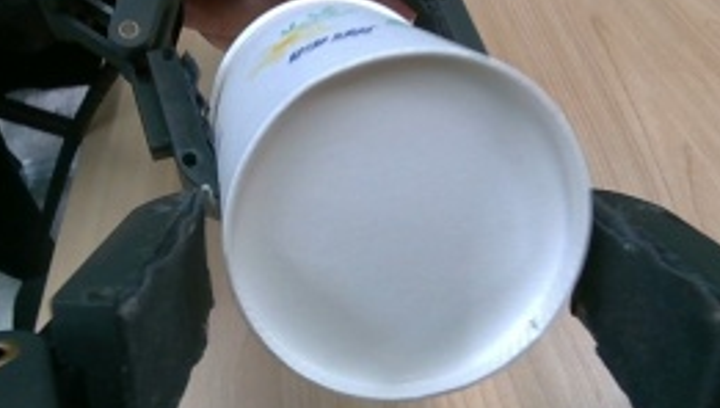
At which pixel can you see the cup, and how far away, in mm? (x=401, y=191), 84 millimetres
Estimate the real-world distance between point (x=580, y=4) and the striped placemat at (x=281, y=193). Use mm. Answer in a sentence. I can't find the striped placemat in this picture.
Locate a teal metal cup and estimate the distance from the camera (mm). This photo doesn't show any teal metal cup.
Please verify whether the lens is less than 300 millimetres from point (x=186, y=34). Nope.
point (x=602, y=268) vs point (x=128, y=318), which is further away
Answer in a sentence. I'd go with point (x=602, y=268).
